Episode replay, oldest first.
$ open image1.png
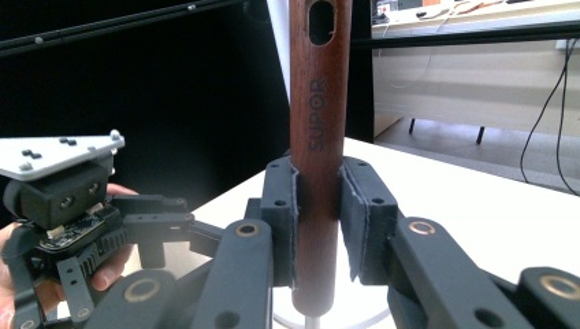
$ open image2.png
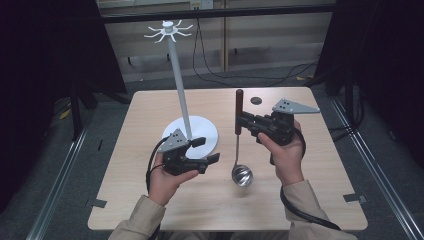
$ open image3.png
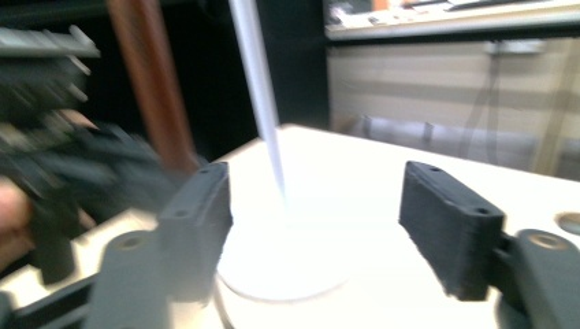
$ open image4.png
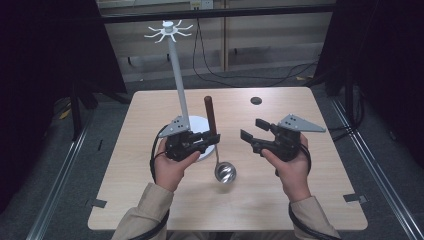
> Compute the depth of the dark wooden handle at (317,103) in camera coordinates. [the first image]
8.9 centimetres
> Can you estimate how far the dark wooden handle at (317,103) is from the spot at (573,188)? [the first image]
167.0 centimetres
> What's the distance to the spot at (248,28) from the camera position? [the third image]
27.7 centimetres
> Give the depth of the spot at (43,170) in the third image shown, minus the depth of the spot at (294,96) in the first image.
4.8 centimetres
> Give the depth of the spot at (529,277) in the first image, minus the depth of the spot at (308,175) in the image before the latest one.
-46.4 centimetres
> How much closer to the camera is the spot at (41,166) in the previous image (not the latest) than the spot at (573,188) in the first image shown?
110.7 centimetres
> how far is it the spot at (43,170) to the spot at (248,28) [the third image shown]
20.4 centimetres
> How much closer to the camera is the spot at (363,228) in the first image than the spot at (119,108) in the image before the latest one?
88.3 centimetres
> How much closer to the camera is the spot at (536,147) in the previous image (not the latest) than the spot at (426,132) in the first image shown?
76.1 centimetres
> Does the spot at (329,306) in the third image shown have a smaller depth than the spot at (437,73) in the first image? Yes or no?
yes
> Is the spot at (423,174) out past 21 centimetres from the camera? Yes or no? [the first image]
yes
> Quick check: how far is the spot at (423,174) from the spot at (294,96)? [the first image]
47.2 centimetres
